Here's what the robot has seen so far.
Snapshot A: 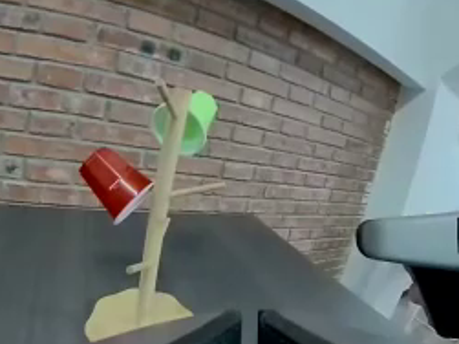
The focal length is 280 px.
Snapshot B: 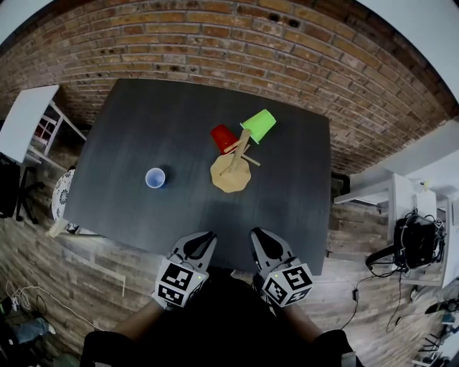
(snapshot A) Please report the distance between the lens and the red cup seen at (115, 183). Around 302 mm.
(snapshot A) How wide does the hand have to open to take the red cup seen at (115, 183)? Around 54 mm.
